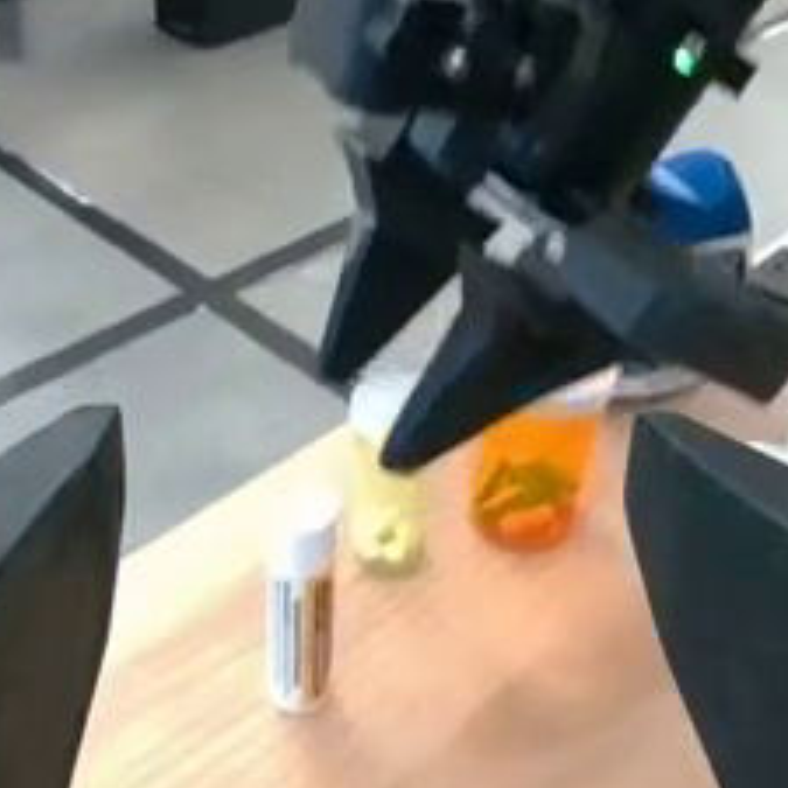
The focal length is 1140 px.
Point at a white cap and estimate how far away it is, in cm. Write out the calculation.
Pixel: (306, 537)
Edges: (299, 580), (313, 490)
Span in the image = √((313 − 299)² + (580 − 490)²) = 91 px
Physical span ≈ 2.3 cm
Distance from the camera = focal length × physical span / span in the image = 1140 × 2.3 / 91 = 28.8 cm
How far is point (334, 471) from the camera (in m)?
0.412
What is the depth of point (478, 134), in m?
0.262
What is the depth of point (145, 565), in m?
0.372
